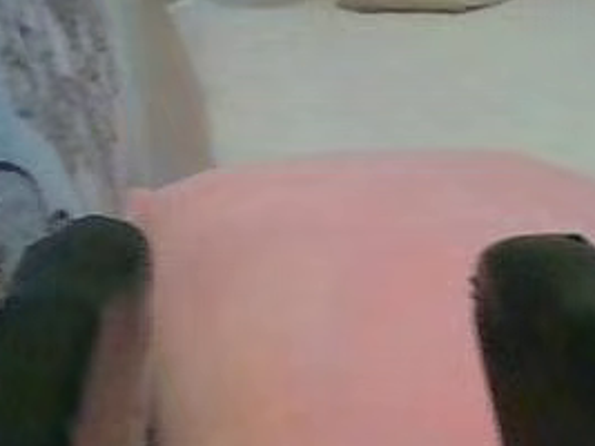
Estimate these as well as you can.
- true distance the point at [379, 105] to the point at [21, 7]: 63 centimeters
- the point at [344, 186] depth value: 37 centimeters
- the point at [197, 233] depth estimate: 35 centimeters
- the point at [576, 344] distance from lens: 8 centimeters
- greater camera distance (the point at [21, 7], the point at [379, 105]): The point at [379, 105]
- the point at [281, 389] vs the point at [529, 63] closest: The point at [281, 389]
